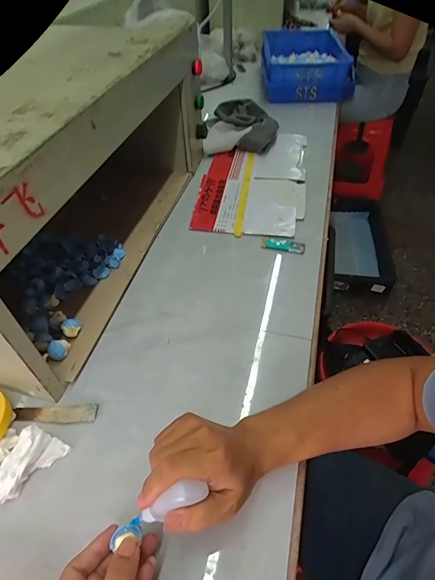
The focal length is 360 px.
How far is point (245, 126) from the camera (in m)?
0.903
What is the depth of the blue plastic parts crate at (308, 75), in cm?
116.7
